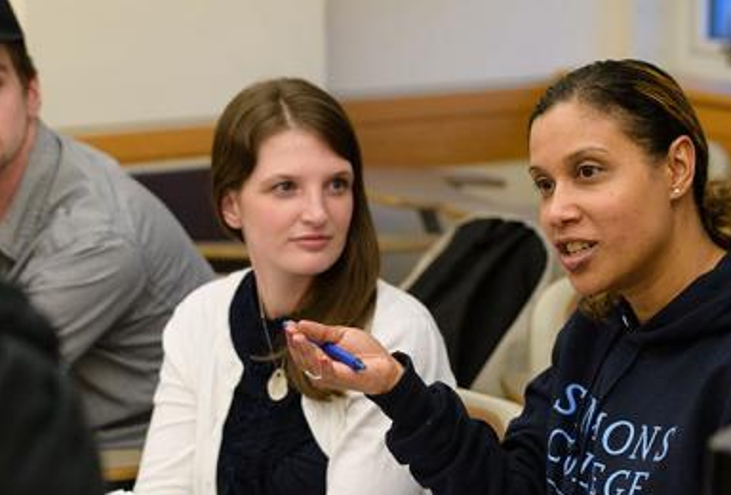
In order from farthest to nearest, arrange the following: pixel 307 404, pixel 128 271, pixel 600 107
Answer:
1. pixel 128 271
2. pixel 307 404
3. pixel 600 107

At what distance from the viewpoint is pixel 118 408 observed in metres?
3.35

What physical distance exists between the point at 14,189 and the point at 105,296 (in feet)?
0.93

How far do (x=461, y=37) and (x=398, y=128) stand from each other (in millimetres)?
351

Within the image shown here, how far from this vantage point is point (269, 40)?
5164 millimetres

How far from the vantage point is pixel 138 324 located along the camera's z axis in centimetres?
339

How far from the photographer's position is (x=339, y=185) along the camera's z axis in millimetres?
2886

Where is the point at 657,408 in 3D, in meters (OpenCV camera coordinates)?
(0.34, 0.19, 2.20)

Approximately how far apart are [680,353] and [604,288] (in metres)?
0.12

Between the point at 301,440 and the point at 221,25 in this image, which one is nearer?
the point at 301,440

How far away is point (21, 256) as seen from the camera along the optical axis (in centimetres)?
335

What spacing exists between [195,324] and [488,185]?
8.02 feet

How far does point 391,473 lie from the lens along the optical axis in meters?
2.64

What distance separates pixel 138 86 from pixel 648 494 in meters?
3.11

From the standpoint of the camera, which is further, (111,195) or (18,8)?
(18,8)

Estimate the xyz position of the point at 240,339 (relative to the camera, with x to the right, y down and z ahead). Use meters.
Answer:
(-0.19, 0.14, 2.87)

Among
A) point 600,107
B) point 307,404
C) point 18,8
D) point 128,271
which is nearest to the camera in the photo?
point 600,107

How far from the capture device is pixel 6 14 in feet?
11.0

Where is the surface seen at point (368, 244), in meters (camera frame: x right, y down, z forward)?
(0.00, 0.00, 2.86)

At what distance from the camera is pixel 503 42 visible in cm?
581

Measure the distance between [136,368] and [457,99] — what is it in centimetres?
255

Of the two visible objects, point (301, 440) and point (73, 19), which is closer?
point (301, 440)

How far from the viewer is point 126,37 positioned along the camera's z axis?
4981 millimetres
